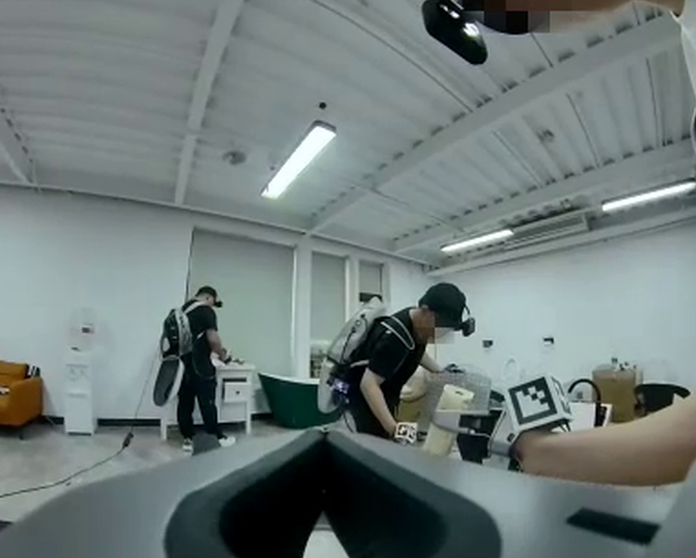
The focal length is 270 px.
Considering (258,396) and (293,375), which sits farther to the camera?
(293,375)

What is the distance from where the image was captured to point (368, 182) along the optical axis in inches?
119.19

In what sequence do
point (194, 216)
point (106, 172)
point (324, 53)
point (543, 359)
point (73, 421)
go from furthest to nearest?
point (543, 359) > point (194, 216) > point (106, 172) > point (73, 421) > point (324, 53)

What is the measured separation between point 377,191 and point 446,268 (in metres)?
2.589

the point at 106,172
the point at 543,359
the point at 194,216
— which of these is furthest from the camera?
the point at 543,359

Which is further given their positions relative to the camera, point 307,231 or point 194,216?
point 307,231

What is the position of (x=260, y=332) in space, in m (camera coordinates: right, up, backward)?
(-1.215, -0.732, -3.644)

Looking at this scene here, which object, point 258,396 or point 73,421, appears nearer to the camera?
point 73,421

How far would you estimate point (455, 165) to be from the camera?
9.030 feet

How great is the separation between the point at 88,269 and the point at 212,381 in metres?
2.003

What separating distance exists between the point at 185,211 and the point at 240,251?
3.006 feet

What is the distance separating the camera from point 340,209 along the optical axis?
3440 millimetres

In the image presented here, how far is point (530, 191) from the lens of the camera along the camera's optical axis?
308.1cm

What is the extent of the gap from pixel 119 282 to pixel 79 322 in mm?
650

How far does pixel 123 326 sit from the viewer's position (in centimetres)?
251.8

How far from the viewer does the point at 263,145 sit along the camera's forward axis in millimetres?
2426

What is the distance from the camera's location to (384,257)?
5061 mm

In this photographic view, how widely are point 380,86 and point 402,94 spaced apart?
0.605ft

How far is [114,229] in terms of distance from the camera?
102.62 inches

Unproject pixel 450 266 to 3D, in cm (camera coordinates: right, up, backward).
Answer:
(189.0, 25.0, -500.2)

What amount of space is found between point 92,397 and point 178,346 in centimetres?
120.9

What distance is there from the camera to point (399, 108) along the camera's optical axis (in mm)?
2054

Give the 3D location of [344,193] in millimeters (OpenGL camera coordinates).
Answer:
(-37, 1062, -3349)
